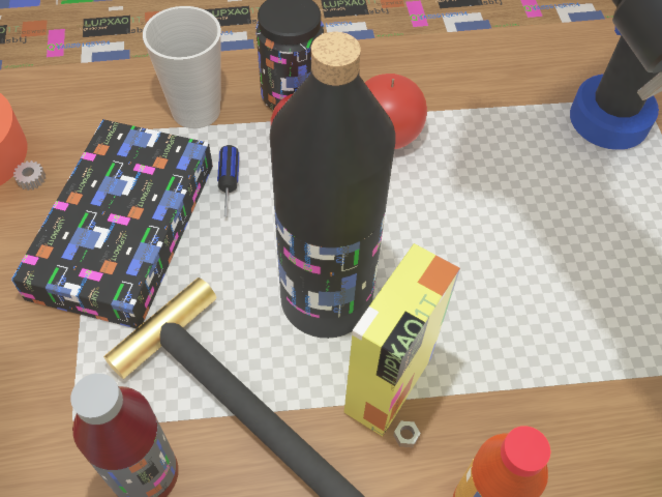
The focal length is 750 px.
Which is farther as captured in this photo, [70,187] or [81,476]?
[70,187]

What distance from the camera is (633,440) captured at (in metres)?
0.651

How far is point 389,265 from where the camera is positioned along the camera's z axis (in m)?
0.739

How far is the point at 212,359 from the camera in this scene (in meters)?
0.656

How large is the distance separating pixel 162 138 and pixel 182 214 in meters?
0.089

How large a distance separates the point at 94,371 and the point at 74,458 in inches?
3.08

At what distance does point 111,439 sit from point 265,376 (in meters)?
0.197

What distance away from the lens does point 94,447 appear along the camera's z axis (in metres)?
0.502

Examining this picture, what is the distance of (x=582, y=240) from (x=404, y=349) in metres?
0.330

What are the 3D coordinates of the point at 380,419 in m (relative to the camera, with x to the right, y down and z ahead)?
(0.041, 0.141, 0.619)

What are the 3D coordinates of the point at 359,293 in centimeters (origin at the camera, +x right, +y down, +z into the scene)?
(2.4, 3.8, 64.3)

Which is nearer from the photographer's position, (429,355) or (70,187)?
(429,355)

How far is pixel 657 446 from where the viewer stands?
64.8 centimetres

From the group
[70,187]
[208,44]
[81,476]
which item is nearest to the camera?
[81,476]

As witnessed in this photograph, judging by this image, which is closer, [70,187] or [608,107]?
[70,187]

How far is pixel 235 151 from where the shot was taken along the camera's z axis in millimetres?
789

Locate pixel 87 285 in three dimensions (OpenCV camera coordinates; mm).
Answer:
(-218, 33, 674)

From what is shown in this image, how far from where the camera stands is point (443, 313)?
59.4 centimetres

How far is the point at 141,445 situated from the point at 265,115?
43.8 cm

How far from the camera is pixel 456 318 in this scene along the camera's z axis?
71.0cm

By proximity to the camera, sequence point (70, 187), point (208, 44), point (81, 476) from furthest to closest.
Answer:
1. point (208, 44)
2. point (70, 187)
3. point (81, 476)

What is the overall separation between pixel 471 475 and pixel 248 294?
0.912 ft

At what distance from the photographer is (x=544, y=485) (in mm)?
520
